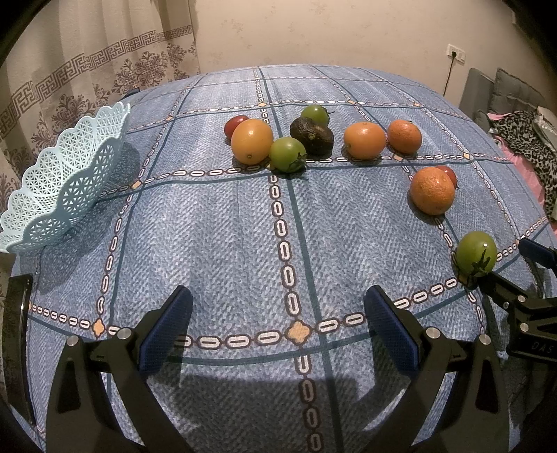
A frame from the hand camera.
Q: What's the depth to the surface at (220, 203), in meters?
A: About 0.149 meters.
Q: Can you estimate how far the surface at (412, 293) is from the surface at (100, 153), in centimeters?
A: It comes to 22.9 centimeters.
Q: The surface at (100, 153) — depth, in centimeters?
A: The camera is 10.8 centimeters from the surface at (100, 153).
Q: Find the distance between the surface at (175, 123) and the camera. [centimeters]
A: The camera is 22.4 centimeters from the surface at (175, 123).
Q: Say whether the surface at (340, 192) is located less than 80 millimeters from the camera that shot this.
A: no
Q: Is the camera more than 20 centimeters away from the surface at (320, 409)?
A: no
